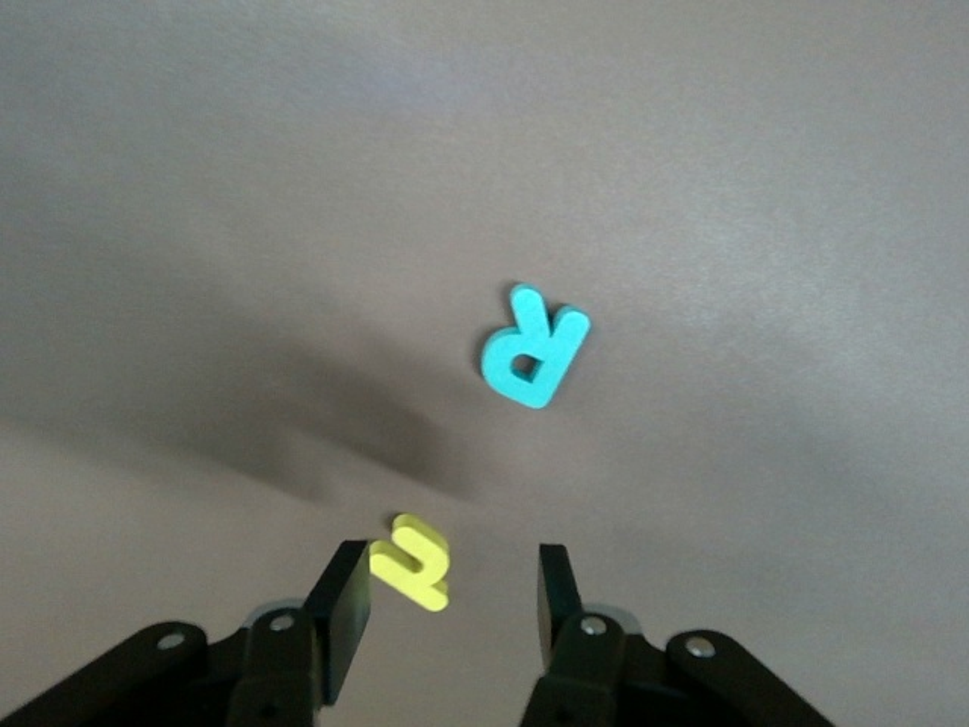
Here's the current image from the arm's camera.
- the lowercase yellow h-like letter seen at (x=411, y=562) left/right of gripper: left
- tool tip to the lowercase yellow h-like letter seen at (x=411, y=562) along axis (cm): 4.2
